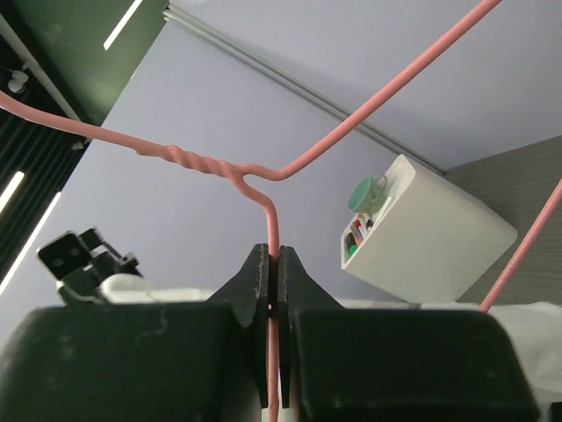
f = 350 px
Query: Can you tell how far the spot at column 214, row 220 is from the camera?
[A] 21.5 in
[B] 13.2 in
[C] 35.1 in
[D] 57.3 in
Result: C
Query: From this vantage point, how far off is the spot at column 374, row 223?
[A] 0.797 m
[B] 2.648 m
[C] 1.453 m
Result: A
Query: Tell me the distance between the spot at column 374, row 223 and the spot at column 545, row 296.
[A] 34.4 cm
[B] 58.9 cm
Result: A
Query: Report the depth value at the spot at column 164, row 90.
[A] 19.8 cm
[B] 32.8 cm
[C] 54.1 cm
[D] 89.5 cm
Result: D
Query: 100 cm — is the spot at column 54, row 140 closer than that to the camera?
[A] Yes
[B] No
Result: B
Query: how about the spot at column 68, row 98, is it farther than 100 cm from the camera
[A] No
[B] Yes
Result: B
